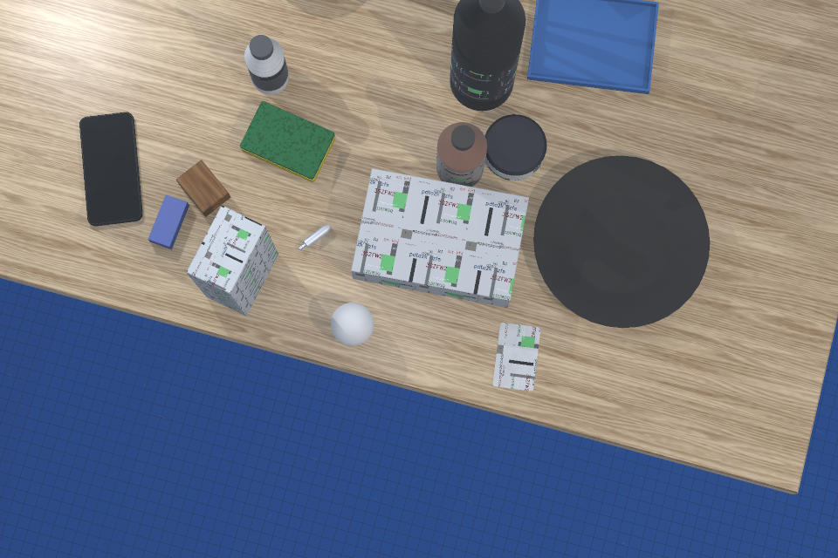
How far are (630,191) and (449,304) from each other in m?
0.29

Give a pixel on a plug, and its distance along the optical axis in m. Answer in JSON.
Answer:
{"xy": [315, 236], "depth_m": 1.987}

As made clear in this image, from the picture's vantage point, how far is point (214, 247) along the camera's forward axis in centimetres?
181.7

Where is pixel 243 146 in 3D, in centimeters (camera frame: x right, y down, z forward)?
(-23.6, -17.9, 199.7)

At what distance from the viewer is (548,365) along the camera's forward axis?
1967mm

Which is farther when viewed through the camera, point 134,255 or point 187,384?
point 187,384

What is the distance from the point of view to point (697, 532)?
2557 mm

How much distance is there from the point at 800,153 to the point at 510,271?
0.44 meters

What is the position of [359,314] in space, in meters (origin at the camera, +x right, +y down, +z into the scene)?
(-0.077, 0.046, 1.925)

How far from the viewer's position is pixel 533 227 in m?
2.00

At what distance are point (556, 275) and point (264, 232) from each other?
1.317 feet

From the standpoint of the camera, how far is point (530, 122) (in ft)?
6.53

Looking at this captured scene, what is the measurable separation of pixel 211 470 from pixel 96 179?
2.434 ft

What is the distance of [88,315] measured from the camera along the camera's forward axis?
103.44 inches

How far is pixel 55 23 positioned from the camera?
2054mm

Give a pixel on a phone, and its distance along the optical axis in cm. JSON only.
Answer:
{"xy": [111, 169], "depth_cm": 200.8}

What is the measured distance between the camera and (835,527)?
2.56 m

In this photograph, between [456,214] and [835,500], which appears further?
[835,500]

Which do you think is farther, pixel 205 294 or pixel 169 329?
pixel 169 329
